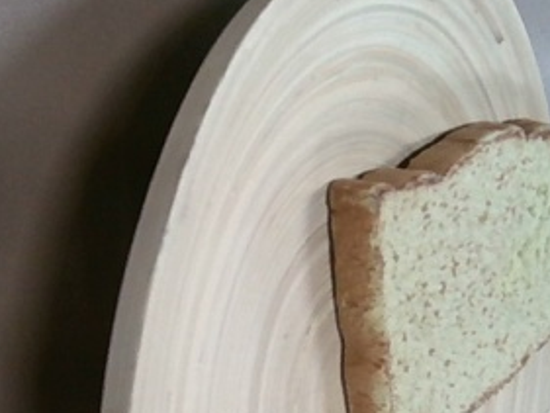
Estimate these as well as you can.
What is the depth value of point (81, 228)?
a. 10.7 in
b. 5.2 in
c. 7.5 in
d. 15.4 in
c.
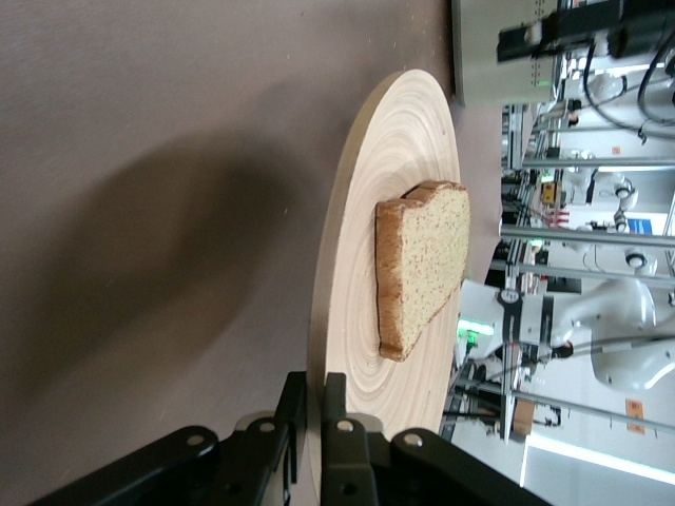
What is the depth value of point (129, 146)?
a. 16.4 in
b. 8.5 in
b.
